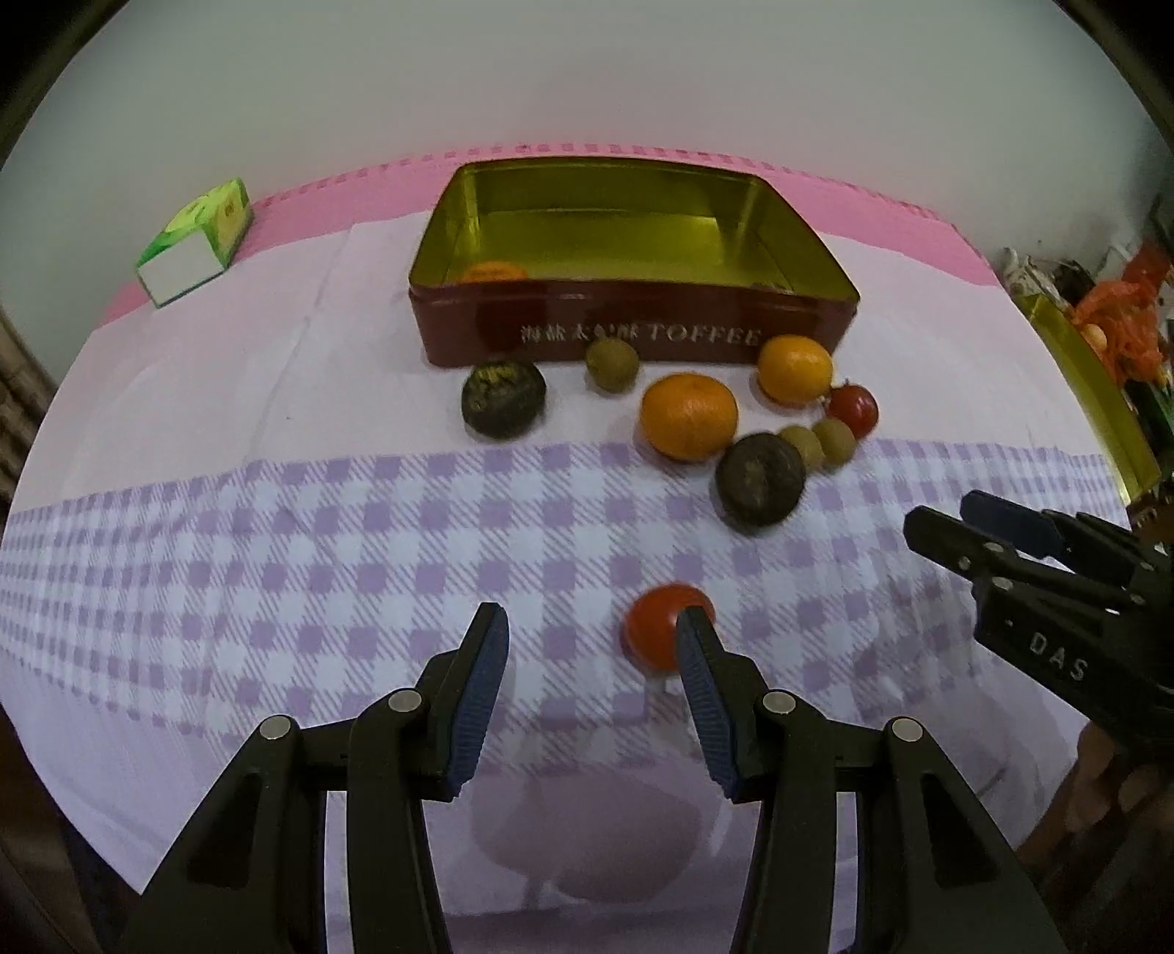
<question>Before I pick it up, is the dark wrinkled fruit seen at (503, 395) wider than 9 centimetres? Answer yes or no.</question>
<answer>No.</answer>
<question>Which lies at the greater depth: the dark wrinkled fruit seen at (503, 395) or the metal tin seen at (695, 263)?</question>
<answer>The metal tin.</answer>
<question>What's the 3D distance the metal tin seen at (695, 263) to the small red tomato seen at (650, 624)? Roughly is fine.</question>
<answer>25 centimetres.</answer>
